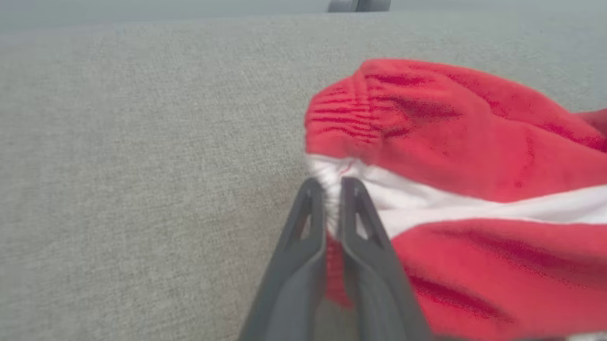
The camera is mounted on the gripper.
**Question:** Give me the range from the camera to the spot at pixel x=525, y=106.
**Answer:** 0.150 meters.

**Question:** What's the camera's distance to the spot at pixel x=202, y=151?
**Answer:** 0.184 meters.

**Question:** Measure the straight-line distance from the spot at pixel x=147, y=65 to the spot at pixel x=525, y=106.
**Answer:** 0.198 meters.

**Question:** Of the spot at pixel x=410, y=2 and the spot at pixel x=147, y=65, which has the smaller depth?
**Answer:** The spot at pixel x=147, y=65.

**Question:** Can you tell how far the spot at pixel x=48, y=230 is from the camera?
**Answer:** 0.151 meters.

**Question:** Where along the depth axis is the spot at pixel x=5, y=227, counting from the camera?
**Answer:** 0.150 meters.

